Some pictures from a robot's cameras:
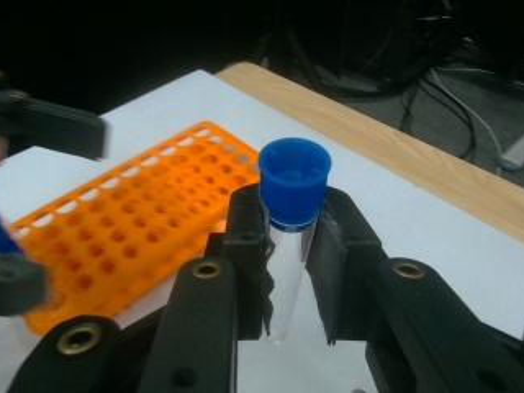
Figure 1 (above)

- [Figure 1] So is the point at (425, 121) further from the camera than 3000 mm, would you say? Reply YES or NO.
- NO
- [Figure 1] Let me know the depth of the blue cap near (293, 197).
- 66 mm
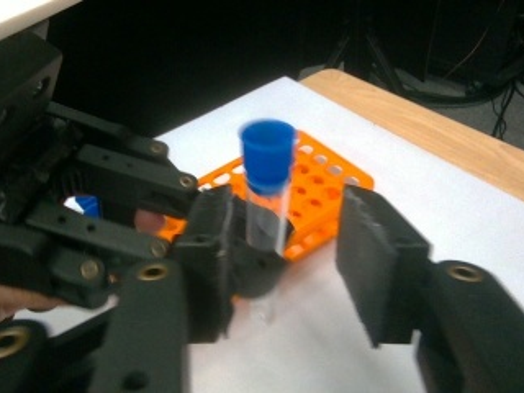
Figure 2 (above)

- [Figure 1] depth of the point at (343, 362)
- 265 mm
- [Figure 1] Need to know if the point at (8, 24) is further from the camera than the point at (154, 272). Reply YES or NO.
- YES
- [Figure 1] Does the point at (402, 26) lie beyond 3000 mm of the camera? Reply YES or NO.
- NO
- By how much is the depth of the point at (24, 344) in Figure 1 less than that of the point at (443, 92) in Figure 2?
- 1222 mm
